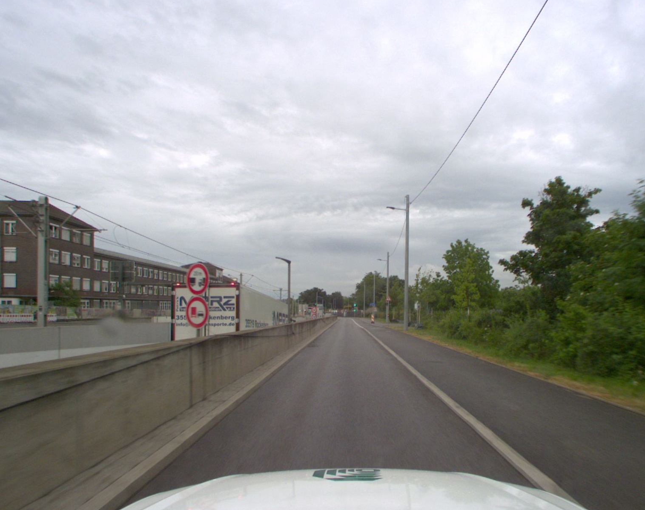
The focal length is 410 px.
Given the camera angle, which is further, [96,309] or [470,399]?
[96,309]

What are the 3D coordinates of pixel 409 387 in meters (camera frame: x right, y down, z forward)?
(1.78, 2.64, 7.96)

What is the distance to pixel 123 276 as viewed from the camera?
5573 cm

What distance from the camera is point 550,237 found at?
19.3 meters

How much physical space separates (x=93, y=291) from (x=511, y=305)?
74.8m

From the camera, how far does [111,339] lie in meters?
20.8

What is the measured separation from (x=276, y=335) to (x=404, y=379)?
5547 millimetres

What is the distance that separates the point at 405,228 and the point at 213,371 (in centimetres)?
2882

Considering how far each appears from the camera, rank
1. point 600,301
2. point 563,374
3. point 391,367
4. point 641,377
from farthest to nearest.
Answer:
point 600,301 > point 391,367 > point 563,374 > point 641,377

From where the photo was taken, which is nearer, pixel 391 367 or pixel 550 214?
pixel 391 367

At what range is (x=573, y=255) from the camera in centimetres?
1786

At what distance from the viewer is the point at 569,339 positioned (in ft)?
35.8

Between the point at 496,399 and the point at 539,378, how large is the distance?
2666 millimetres

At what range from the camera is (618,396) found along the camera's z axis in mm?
6423

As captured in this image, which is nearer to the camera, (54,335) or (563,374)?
(563,374)

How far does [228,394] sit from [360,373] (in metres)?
4.05

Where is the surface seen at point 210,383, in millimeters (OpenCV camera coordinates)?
(-1915, 2198, 7015)

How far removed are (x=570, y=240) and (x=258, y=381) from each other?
49.2 feet

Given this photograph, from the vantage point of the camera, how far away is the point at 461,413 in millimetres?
5593

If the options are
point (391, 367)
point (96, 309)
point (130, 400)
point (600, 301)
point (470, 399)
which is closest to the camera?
point (130, 400)

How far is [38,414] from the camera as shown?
313 cm

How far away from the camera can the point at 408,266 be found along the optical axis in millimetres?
33637

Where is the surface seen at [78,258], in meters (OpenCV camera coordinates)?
(-40.22, 0.97, 70.93)
